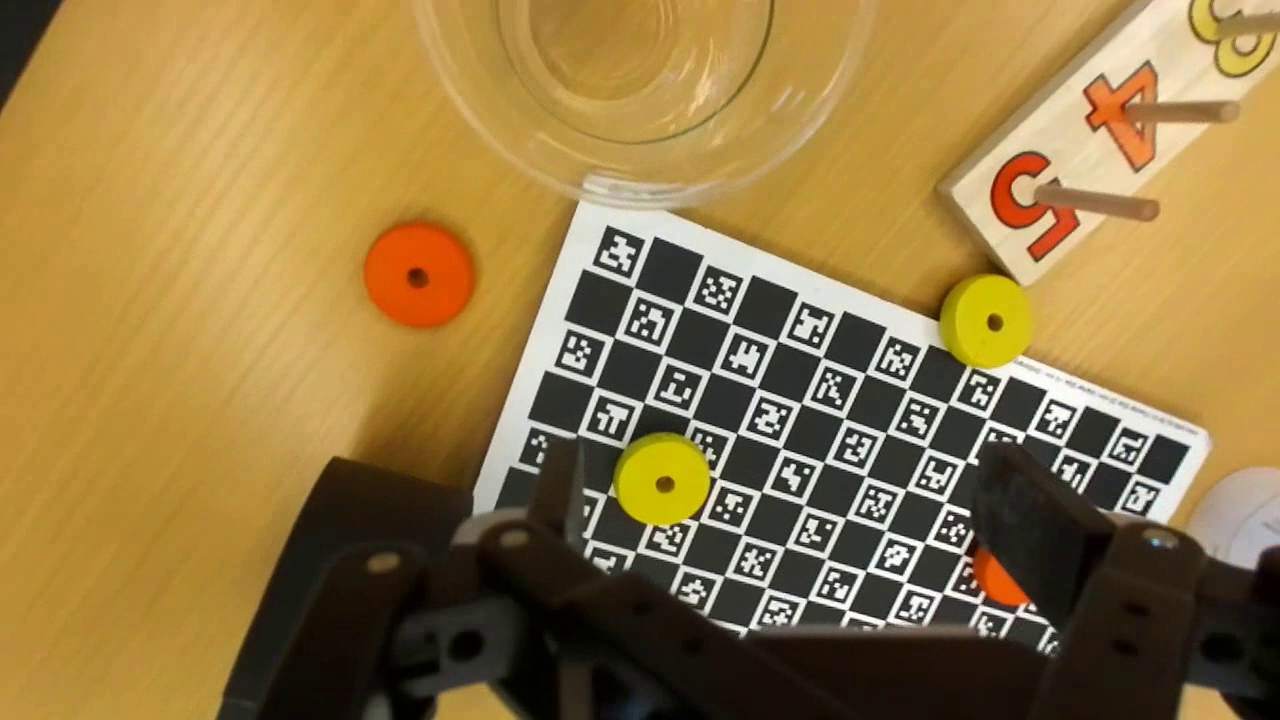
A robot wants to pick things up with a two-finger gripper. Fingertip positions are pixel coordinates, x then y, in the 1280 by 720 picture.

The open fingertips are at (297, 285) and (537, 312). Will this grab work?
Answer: No

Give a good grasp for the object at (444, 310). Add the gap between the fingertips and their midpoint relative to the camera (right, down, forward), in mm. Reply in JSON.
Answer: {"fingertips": [[350, 219], [491, 320]], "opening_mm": 59, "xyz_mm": [-78, -33, 262]}

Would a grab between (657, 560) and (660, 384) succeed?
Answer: Yes

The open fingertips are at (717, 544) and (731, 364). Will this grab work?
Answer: No

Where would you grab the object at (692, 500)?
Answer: [[591, 505], [728, 445]]

